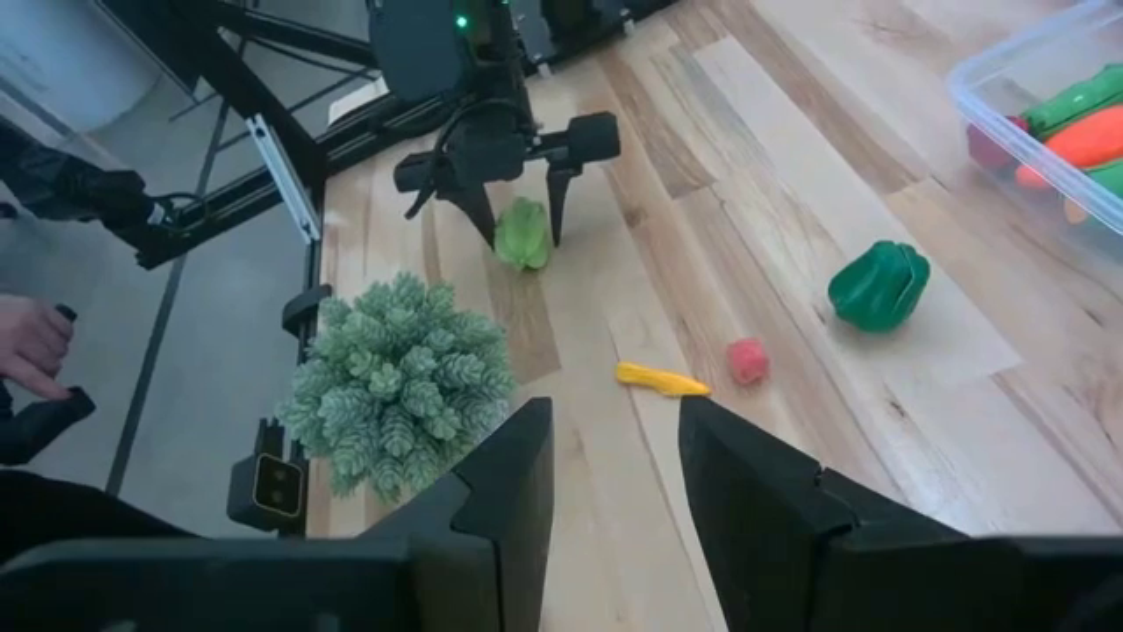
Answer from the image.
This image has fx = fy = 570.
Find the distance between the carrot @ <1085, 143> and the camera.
around 13.5 in
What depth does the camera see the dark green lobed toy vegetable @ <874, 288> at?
around 13.2 in
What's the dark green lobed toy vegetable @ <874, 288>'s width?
around 2.1 in
